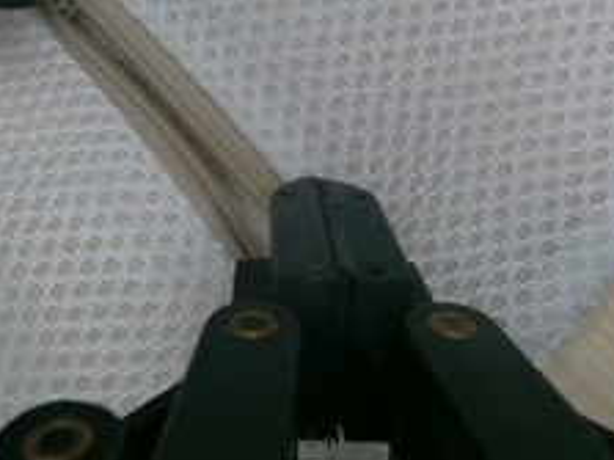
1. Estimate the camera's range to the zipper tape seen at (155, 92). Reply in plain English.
From the lens, the zipper tape seen at (155, 92) is about 5 in away.
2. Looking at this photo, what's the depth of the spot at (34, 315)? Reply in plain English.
From the lens, the spot at (34, 315) is about 4 in away.
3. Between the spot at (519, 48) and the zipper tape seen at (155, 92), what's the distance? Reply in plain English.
From the spot at (519, 48) to the zipper tape seen at (155, 92) it is 3 in.
